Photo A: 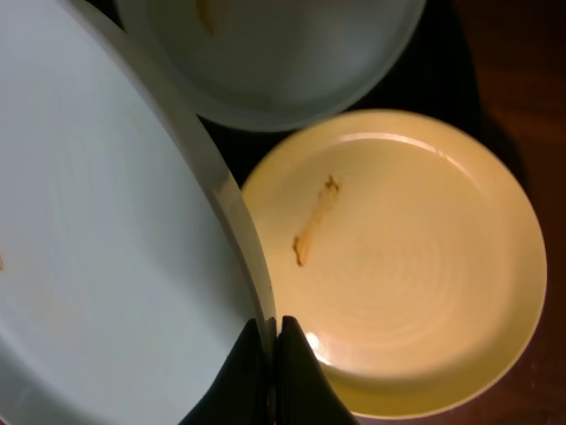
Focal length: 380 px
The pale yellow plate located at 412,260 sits 240 millimetres from the camera.
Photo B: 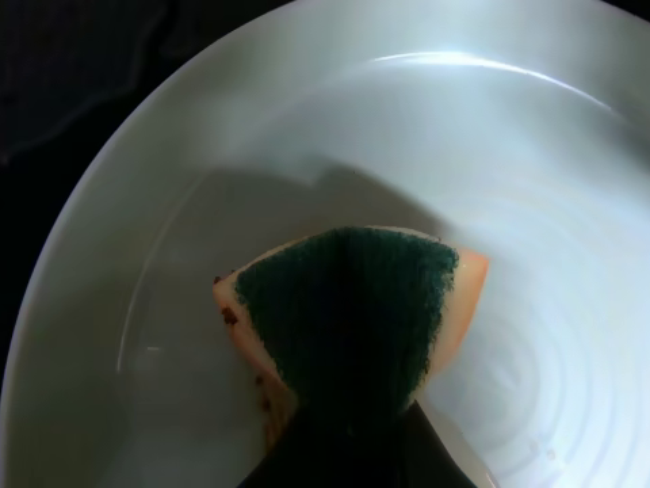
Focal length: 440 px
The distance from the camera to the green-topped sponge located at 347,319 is 79 millimetres.
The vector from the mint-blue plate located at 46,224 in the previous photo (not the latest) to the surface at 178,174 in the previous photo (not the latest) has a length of 63 millimetres.
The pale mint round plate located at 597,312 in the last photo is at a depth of 108 millimetres.
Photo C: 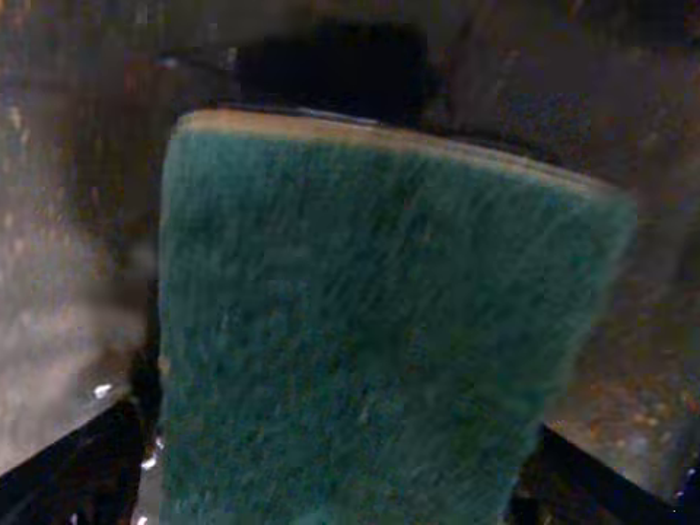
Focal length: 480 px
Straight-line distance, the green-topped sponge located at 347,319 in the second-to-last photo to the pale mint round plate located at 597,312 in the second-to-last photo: 72 millimetres.
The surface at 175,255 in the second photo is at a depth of 106 millimetres.
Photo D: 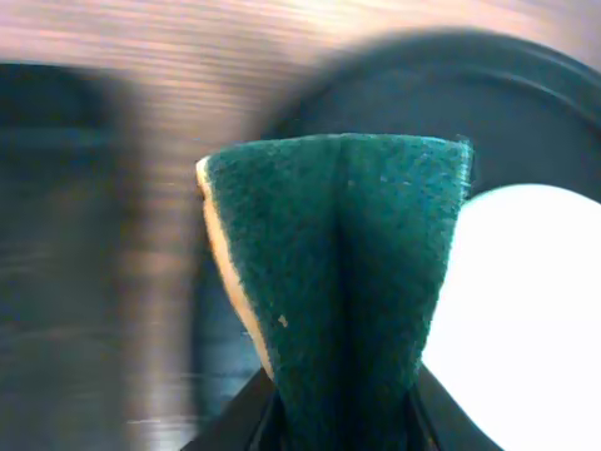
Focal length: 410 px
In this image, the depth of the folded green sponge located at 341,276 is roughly 75 millimetres.
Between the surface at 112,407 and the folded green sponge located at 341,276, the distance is 164 millimetres.
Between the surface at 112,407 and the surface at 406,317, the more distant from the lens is the surface at 112,407.
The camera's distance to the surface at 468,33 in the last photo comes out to 274 millimetres.
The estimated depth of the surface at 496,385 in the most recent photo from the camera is 210 millimetres.
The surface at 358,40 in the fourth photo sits 260 millimetres from the camera.
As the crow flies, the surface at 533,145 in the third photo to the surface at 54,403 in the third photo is 104 millimetres.
